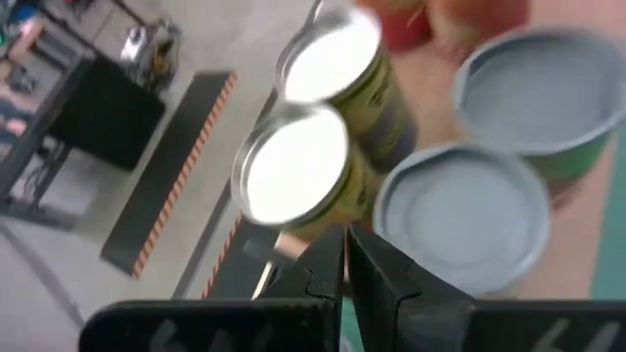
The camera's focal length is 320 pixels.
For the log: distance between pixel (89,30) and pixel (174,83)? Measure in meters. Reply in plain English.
About 1.89 m.
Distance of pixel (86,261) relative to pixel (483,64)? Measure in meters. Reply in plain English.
Straight line: 2.60 m.
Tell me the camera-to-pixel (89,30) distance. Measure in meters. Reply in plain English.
Roughly 3.45 m.
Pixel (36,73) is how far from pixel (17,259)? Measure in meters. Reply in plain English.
~1.50 m
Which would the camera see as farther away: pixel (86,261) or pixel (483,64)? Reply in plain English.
The more distant is pixel (86,261).
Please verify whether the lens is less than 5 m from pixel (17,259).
Yes
